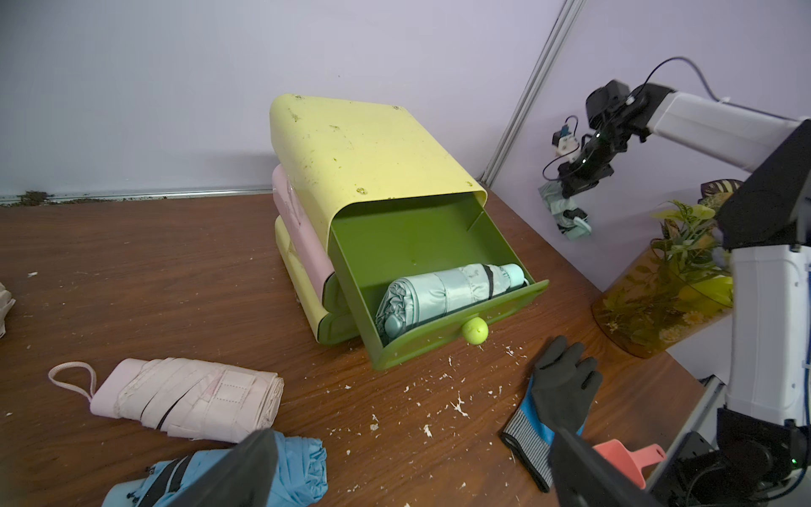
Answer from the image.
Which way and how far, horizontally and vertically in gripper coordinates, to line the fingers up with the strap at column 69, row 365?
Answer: The gripper should go 0.349 metres to the left and 0.121 metres down.
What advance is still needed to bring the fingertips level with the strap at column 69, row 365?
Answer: Still 0.161 metres.
